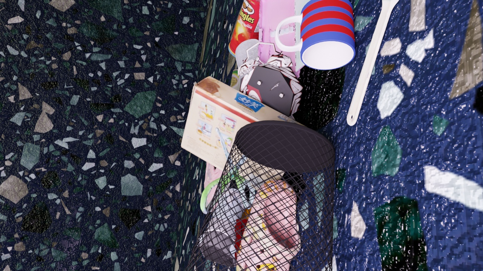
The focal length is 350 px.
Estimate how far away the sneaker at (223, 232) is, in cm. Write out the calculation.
Opposite edges: (228, 188), (218, 263)
Real size across the view ≈ 18.3 cm
Size in the image = √((228 - 218)² + (263 - 188)²) = 76 px
Depth = focal length × real size / size in the image = 350 × 18.3 / 76 = 84.3 cm
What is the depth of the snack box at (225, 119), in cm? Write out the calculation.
Opposite edges: (207, 76), (299, 124)
Real size across the view ≈ 19.3 cm
Size in the image = √((299 - 207)² + (124 - 76)²) = 104 px
Depth = focal length × real size / size in the image = 350 × 19.3 / 104 = 65.0 cm
